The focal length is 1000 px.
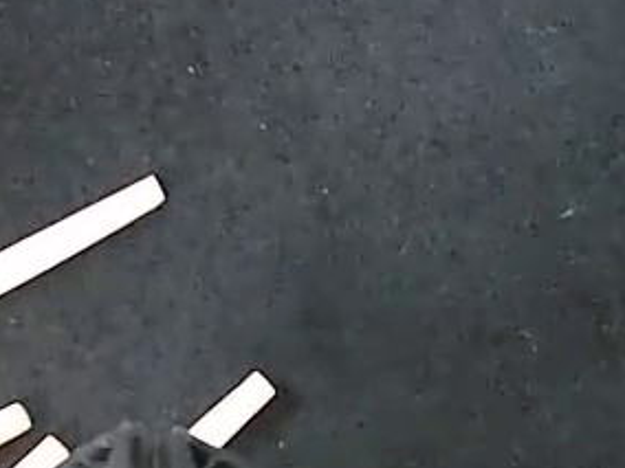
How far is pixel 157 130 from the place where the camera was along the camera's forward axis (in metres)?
0.161

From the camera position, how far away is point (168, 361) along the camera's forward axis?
0.152 m

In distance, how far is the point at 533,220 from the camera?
156 millimetres

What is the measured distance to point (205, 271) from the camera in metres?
0.155

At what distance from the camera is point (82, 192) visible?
159 millimetres

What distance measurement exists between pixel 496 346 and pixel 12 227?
0.256 feet

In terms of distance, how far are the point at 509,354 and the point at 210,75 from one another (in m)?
0.064

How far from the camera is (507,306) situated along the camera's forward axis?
153 millimetres

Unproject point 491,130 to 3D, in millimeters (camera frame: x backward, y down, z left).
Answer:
(-159, -16, -27)

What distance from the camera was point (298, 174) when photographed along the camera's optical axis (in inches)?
6.24

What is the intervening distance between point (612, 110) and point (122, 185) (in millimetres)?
76

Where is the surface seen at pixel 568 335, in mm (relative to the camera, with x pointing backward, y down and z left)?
(-152, 15, -38)

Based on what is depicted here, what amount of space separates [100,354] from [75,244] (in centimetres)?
1.8

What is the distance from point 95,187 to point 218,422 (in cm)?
4.3

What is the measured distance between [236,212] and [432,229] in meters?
0.030

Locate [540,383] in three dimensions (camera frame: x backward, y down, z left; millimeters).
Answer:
(-151, 22, -34)

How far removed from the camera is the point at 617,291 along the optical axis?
153mm

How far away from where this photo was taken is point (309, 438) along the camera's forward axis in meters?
0.149
